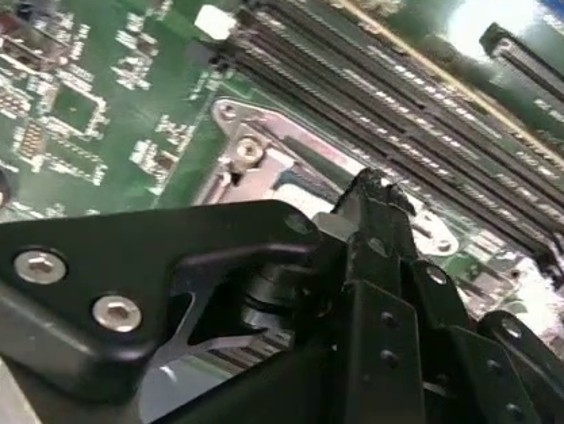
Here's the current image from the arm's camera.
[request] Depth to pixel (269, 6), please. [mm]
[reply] Close to 163 mm.
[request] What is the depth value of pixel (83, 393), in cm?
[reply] The depth is 7.0 cm.
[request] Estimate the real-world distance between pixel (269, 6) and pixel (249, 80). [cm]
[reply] Around 2.5 cm.
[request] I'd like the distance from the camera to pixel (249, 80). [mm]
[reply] Roughly 179 mm from the viewpoint.
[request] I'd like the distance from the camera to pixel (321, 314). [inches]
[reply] Estimated at 4.2 in.
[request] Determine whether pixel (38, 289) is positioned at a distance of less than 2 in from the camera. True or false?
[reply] False.
